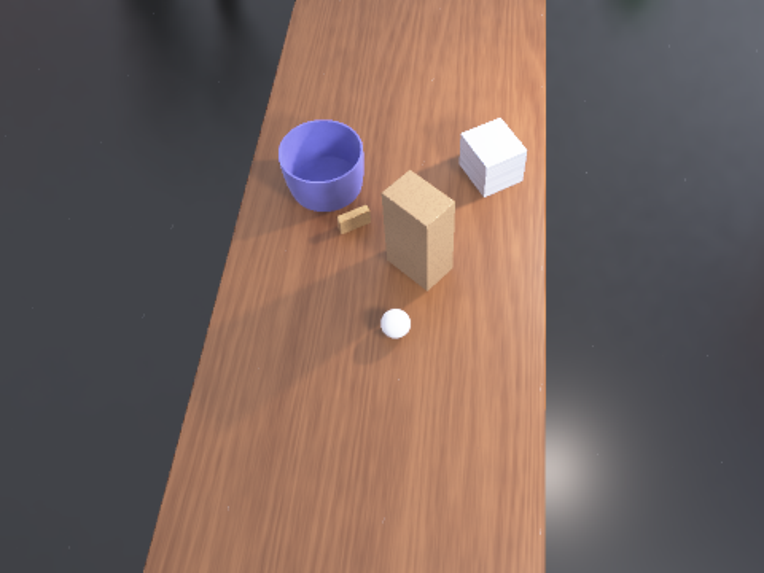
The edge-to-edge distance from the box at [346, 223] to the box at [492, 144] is 18.7 centimetres.
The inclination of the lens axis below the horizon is 58°.
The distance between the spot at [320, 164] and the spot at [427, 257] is 32.3 centimetres.
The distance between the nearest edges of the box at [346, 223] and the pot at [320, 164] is 3.0 centimetres.
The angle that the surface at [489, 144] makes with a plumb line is 90°.
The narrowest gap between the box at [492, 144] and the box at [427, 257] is 14.0 centimetres.
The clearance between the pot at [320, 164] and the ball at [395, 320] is 22.1 centimetres.
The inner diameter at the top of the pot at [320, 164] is 12.7 centimetres.
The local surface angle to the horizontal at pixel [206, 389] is 0°.
